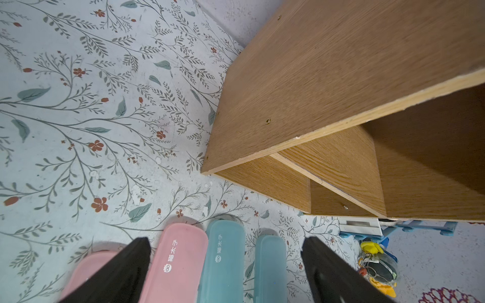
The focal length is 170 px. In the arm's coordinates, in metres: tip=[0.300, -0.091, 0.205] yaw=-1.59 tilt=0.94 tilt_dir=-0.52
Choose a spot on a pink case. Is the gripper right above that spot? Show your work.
Pink case: pixel (172, 280)
Going straight down, the gripper lands at: (157, 223)
Error right in the image ≈ 0.024 m
Error up in the image ≈ -0.068 m
Image right, in the arm's axes = (cos(yaw), sin(yaw)) = (cos(-1.59), sin(-1.59)) = (-0.019, -1.000)
Image up, in the arm's axes = (-sin(yaw), cos(yaw)) = (1.000, -0.019)
Move = error right × image right + error up × image up = 0.024 × (-0.019, -1.000) + (-0.068) × (1.000, -0.019) = (-0.068, -0.023) m
Goal = tip + move = (0.300, -0.091) + (-0.068, -0.023) = (0.232, -0.114) m
Length of the move = √((-0.068)² + (-0.023)²) = 0.072 m
Lined up (within 0.02 m)? 0.072 ≥ 0.02, so no
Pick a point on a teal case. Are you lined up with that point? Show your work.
Teal case: pixel (223, 272)
Going straight down, the gripper lands at: (157, 223)
Error right in the image ≈ 0.104 m
Error up in the image ≈ -0.071 m
Image right, in the arm's axes = (cos(yaw), sin(yaw)) = (cos(-1.59), sin(-1.59)) = (-0.019, -1.000)
Image up, in the arm's axes = (-sin(yaw), cos(yaw)) = (1.000, -0.019)
Move = error right × image right + error up × image up = 0.104 × (-0.019, -1.000) + (-0.071) × (1.000, -0.019) = (-0.073, -0.103) m
Goal = tip + move = (0.300, -0.091) + (-0.073, -0.103) = (0.227, -0.194) m
Length of the move = √((-0.073)² + (-0.103)²) = 0.126 m
Lined up (within 0.02 m)? 0.126 ≥ 0.02, so no
